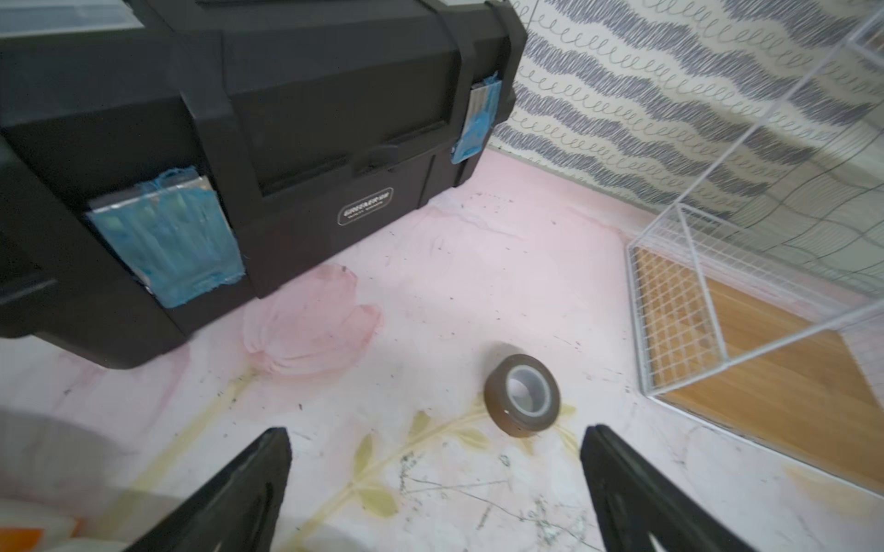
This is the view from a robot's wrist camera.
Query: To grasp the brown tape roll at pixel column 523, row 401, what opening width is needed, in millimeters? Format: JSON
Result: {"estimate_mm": 59}
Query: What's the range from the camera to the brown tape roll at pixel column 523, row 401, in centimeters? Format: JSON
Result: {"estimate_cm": 25.1}
